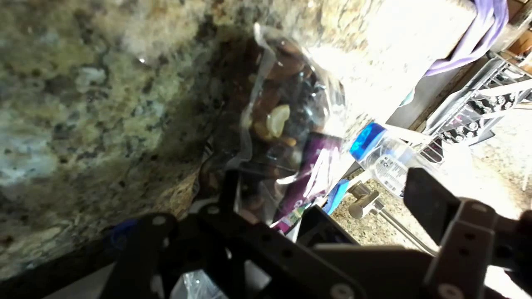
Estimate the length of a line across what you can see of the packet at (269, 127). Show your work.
Real size ≈ 7.5 cm
Edge pixels: (221, 112), (341, 150)
Size in the image = √((341 - 221)² + (150 - 112)²) = 126 px
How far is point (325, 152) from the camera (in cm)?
17.1
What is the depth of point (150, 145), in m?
0.17
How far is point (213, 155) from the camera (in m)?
0.17
